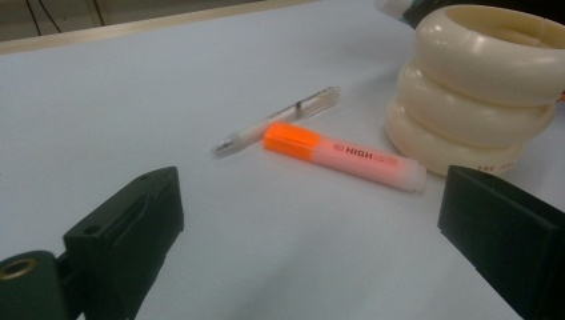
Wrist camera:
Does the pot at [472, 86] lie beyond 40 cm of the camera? No
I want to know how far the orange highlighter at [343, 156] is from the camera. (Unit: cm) Approximately 21.1 cm
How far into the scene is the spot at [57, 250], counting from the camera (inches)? Approximately 6.3 in
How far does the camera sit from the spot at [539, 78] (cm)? Approximately 15.5 cm
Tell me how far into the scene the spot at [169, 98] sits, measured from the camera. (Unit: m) Approximately 0.270 m
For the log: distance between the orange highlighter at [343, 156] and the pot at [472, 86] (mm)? Approximately 90 mm
